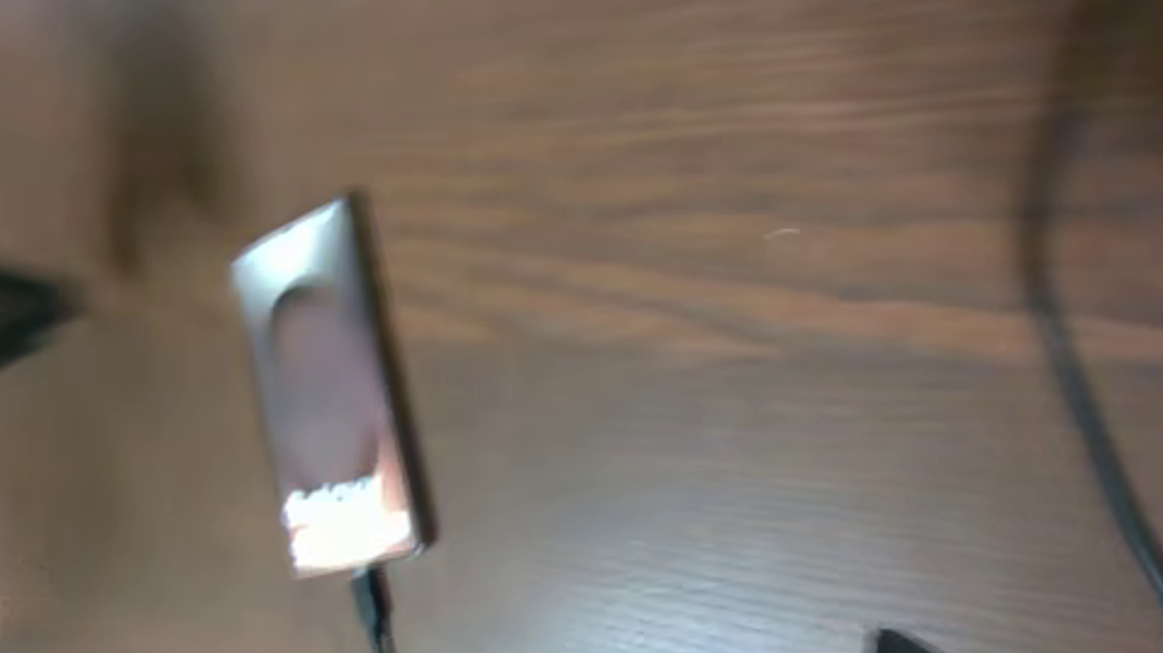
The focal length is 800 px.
What's the overall length of the phone seen at (357, 515)?
[A] 16.0 centimetres
[B] 28.6 centimetres
[A] 16.0 centimetres
